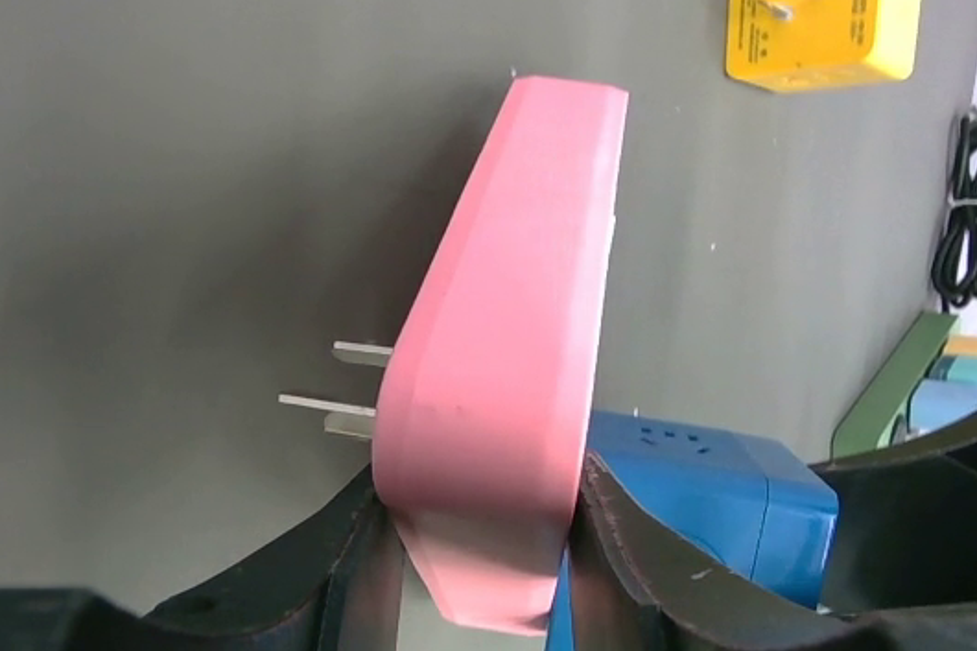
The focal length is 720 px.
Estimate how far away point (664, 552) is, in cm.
9.1
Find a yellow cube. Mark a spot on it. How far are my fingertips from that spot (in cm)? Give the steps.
Where the fingertips would meet: at (482, 468), depth ≈ 14.9 cm
Yellow cube: at (823, 13), depth ≈ 27.7 cm
Ahead = object depth - fingertip depth = 27.7 - 14.9 = 12.8 cm
Right of the fingertips ≈ 13.3 cm
Down from the fingertips ≈ -16.0 cm
Distance = √(ahead² + right² + down²) = √(12.8² + 13.3² + (-16.0)²) = 24.4 cm
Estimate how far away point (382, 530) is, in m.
0.114
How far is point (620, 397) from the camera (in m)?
0.279
